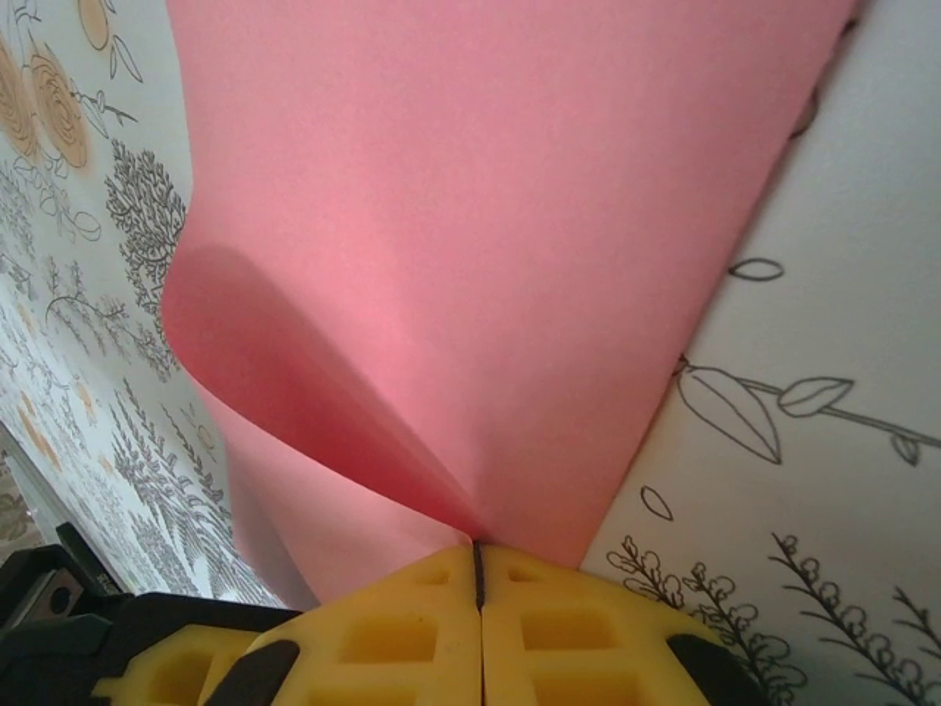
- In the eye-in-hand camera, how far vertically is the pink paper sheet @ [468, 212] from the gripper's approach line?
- up: 58 mm
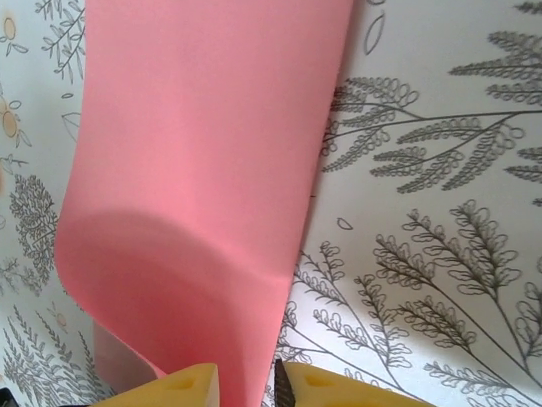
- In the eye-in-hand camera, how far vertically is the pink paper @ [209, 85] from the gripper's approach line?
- up: 62 mm
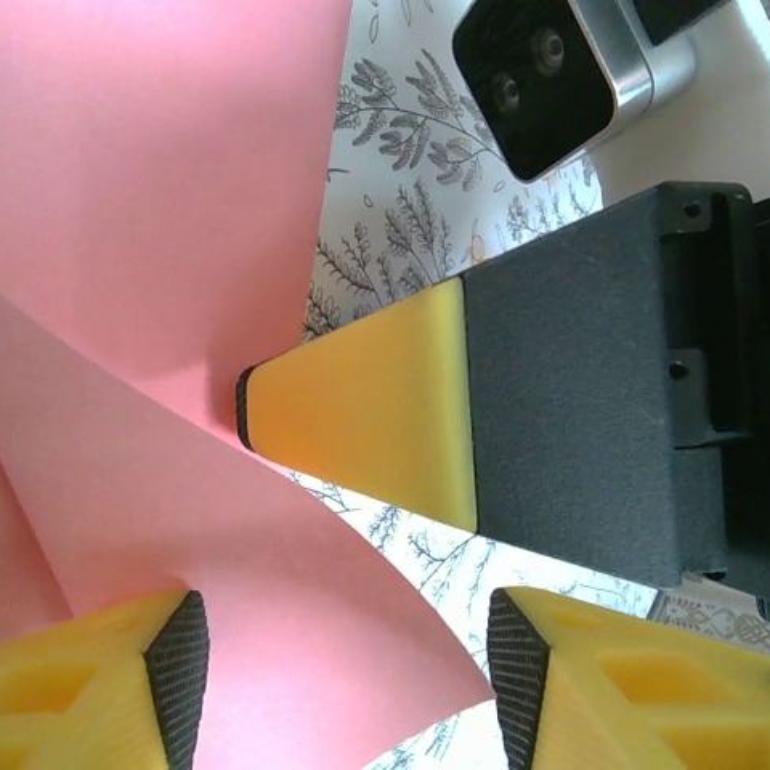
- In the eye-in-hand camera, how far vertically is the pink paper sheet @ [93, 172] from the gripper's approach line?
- up: 59 mm
